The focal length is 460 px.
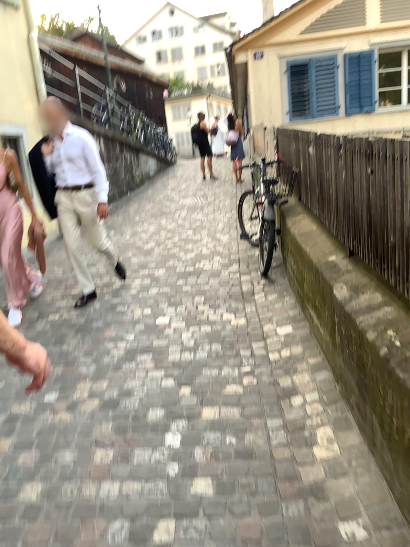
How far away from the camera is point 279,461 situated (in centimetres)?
201

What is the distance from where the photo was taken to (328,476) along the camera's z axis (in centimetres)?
188

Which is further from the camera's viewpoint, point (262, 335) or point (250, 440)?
point (262, 335)

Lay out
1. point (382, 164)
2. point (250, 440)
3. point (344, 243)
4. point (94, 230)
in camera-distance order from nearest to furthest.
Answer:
1. point (382, 164)
2. point (250, 440)
3. point (344, 243)
4. point (94, 230)

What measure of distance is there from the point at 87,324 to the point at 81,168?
50.9 inches

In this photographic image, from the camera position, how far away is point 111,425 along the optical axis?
2357 millimetres

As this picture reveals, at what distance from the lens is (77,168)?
3.80 m

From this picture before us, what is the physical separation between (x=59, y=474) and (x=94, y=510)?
302 mm

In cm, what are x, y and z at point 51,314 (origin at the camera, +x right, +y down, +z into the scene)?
(-131, 36, 386)

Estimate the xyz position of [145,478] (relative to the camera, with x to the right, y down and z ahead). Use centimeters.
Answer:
(-26, 89, 198)

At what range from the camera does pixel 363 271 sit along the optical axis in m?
2.29

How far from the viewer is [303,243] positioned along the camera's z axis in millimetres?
3119

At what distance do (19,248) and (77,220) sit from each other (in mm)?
527

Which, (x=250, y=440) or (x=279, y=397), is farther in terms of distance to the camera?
(x=279, y=397)

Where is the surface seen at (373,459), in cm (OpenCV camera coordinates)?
(68, 76, 185)

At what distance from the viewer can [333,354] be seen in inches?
94.2

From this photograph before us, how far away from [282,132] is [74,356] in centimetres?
309

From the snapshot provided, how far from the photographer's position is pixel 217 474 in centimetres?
198

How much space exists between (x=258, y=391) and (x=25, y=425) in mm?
1258

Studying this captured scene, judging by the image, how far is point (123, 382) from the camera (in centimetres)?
274

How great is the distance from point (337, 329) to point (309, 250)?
852 millimetres

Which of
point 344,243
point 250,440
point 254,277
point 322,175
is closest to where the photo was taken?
point 250,440
